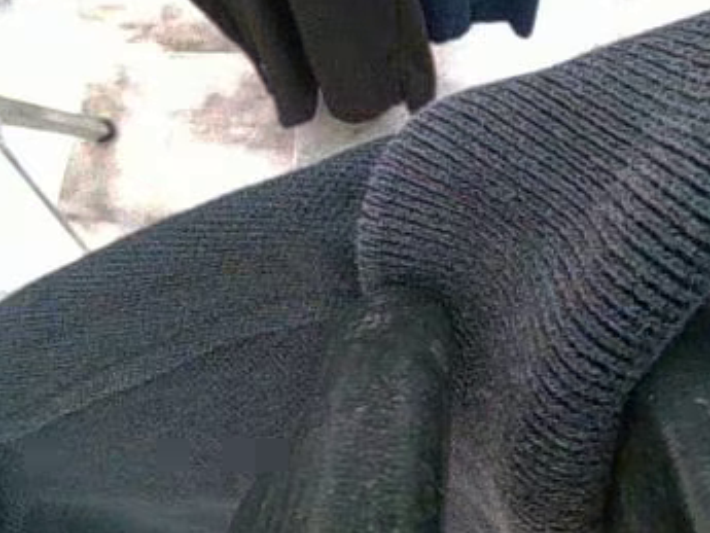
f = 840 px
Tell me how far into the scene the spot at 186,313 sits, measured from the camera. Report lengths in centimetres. 12.5 centimetres
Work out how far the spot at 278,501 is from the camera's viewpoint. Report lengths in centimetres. 6.1 centimetres
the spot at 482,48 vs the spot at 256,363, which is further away the spot at 482,48
